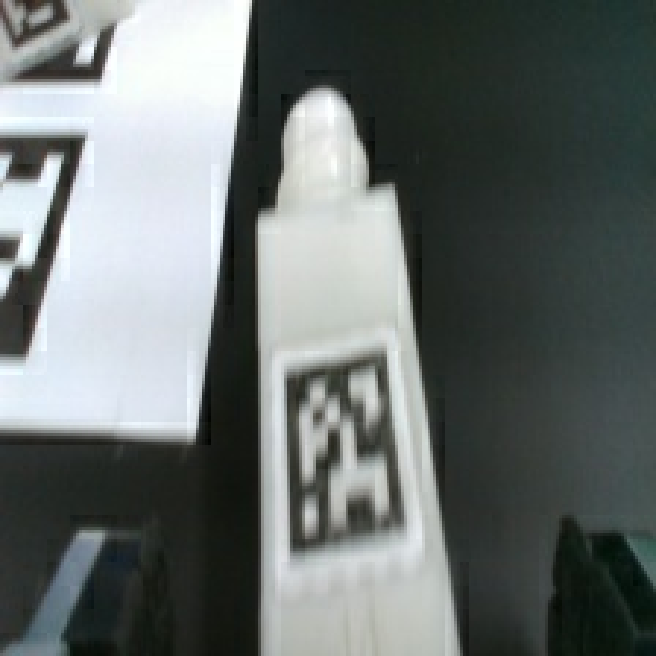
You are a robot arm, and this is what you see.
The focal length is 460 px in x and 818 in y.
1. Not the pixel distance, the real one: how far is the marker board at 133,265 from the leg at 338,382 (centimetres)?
7.9 cm.
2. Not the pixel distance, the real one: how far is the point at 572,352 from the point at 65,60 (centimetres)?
17.3 cm.
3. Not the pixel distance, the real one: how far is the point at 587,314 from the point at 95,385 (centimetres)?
13.0 cm.
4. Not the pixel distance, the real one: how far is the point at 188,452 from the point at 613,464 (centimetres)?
10.2 cm.
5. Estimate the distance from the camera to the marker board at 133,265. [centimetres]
13.5 cm.
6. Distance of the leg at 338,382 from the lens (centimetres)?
8.5 cm.
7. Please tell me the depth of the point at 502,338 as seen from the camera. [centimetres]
12.2 cm.
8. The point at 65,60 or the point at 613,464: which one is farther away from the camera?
The point at 65,60.
